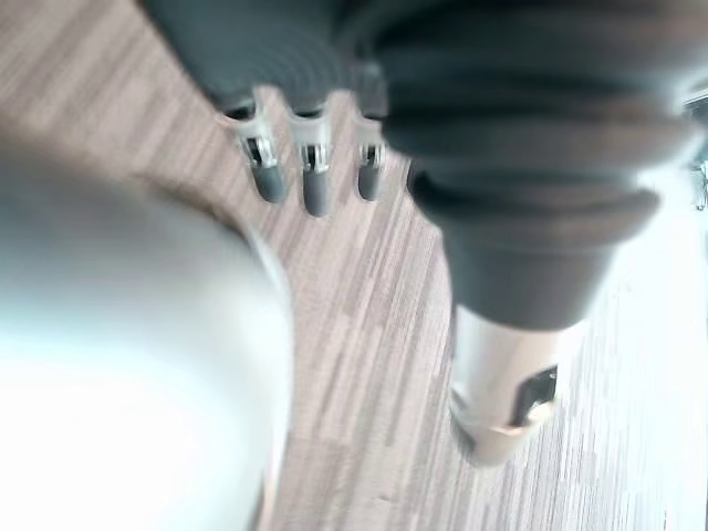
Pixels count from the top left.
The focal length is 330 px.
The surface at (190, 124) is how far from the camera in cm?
61
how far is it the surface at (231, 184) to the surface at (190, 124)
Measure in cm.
12
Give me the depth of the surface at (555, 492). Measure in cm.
119
